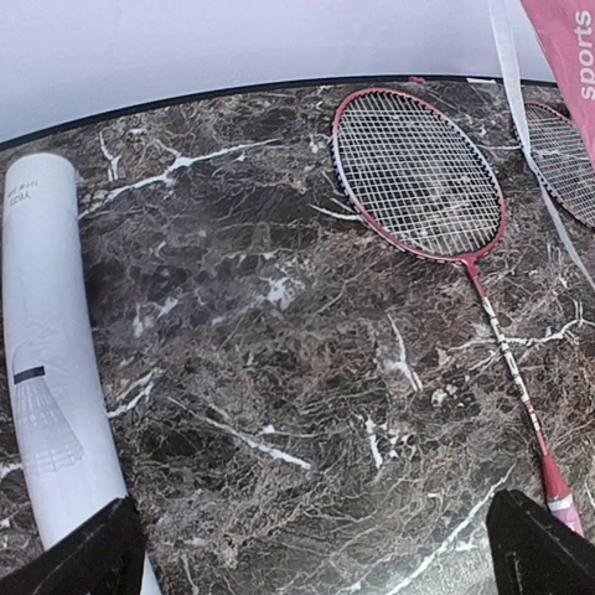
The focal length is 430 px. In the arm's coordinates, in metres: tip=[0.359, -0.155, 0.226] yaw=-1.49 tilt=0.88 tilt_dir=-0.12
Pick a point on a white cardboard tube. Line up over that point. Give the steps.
White cardboard tube: at (63, 433)
Spot straight below the gripper: (250, 499)
Offset right in the picture ≈ -0.119 m
Offset up in the picture ≈ 0.032 m
Picture right, in the arm's axes = (cos(yaw), sin(yaw)) = (cos(-1.49), sin(-1.49)) = (0.081, -0.997)
Picture up, in the arm's axes = (-sin(yaw), cos(yaw)) = (0.997, 0.081)
Move = offset right * picture right + offset up * picture up = -0.119 * (0.081, -0.997) + 0.032 * (0.997, 0.081) = (0.022, 0.121) m
New position = tip + move = (0.359, -0.155) + (0.022, 0.121) = (0.381, -0.034) m
Length of the move = sqrt(0.022^2 + 0.121^2) = 0.123 m
Lined up before moving (within 0.02 m)? 0.123 >= 0.02, so no
